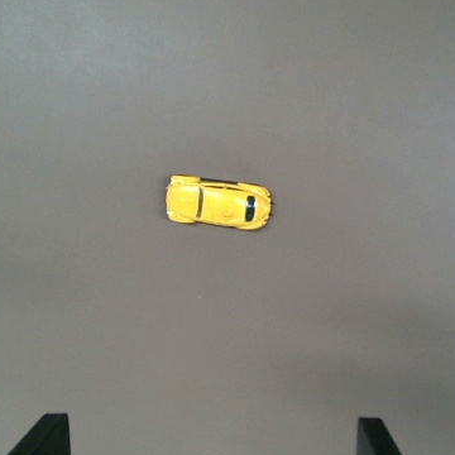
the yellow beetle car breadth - 4.6 cm
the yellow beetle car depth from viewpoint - 48.3 cm
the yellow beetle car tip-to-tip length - 10.7 cm
